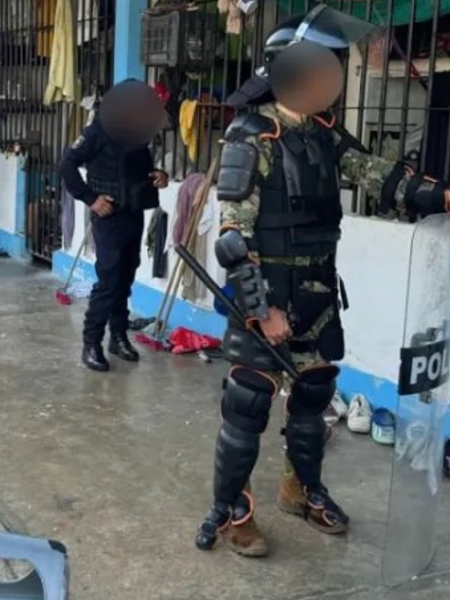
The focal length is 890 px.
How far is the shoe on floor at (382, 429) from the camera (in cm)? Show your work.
Edge pixels: (382, 407), (382, 445)
True size ≈ 19.4 cm
Apparent size = 445 − 407 = 38 px
Depth = focal length × true size ÷ apparent size = 890 × 19.4 ÷ 38 = 454.4 cm
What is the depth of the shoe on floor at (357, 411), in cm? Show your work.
Edge pixels: (359, 394), (357, 434)
True size ≈ 21.2 cm
Apparent size = √((359 − 357)² + (434 − 394)²) = 40 px
Depth = focal length × true size ÷ apparent size = 890 × 21.2 ÷ 40 = 471.7 cm
